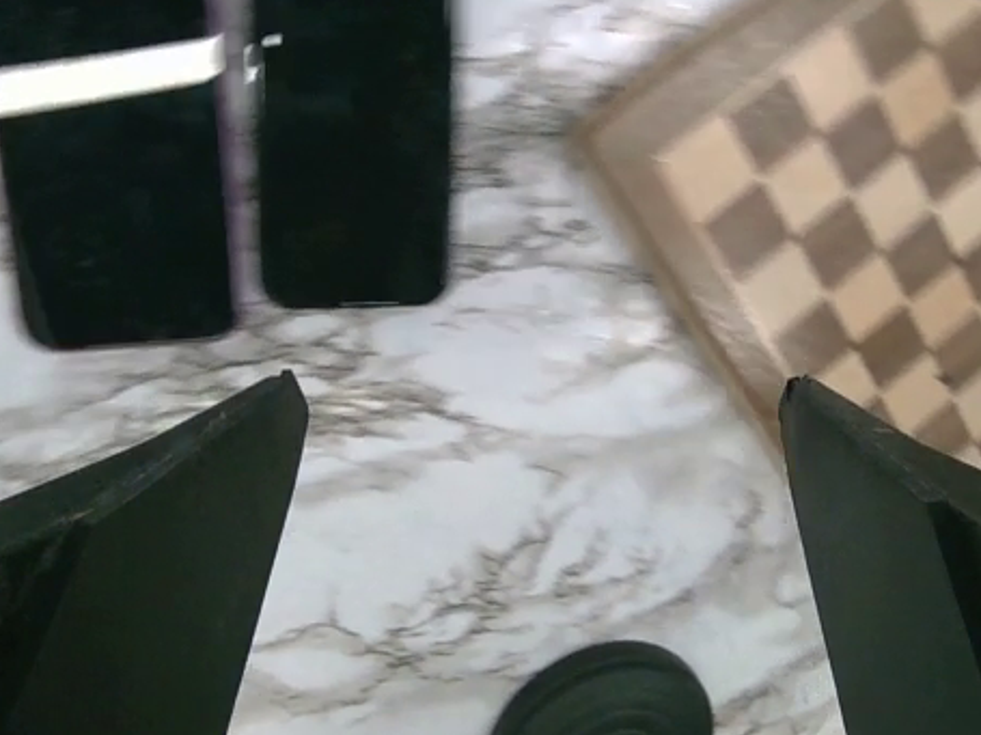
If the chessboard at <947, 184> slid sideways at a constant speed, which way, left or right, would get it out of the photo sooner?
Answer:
right
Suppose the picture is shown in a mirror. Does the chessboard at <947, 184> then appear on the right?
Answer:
no
